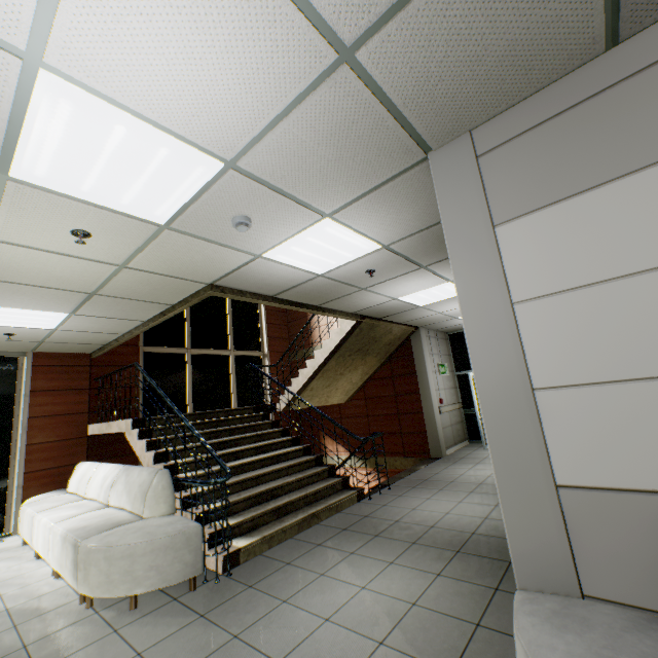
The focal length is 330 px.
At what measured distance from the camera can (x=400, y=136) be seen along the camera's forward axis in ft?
7.02

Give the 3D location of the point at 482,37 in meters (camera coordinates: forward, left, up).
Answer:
(1.59, -0.74, 1.41)

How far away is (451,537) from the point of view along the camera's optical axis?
3754mm

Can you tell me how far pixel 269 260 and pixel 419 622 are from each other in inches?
138

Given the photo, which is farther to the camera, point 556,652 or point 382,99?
point 382,99

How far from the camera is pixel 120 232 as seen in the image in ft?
9.35

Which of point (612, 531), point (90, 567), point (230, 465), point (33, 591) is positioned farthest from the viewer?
point (230, 465)

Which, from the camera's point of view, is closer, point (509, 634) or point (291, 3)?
point (291, 3)

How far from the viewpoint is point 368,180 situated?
254 centimetres

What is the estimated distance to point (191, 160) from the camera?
2.14 metres

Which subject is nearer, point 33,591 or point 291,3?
point 291,3

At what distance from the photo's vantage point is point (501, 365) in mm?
1919

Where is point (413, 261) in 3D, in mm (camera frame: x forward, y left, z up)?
(4285, -1105, 877)

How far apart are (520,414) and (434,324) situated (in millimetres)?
7009

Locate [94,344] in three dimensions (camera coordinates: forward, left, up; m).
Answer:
(6.59, 4.71, -0.32)

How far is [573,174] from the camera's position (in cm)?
180

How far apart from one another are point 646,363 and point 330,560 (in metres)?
3.40

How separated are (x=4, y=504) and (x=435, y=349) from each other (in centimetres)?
983

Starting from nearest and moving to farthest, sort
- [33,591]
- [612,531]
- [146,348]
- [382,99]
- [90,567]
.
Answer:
[612,531] < [382,99] < [90,567] < [33,591] < [146,348]

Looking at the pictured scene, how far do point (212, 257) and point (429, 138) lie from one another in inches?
93.2

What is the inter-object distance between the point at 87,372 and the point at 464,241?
8.11 m

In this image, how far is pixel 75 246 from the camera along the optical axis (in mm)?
2975

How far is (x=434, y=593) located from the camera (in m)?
2.76
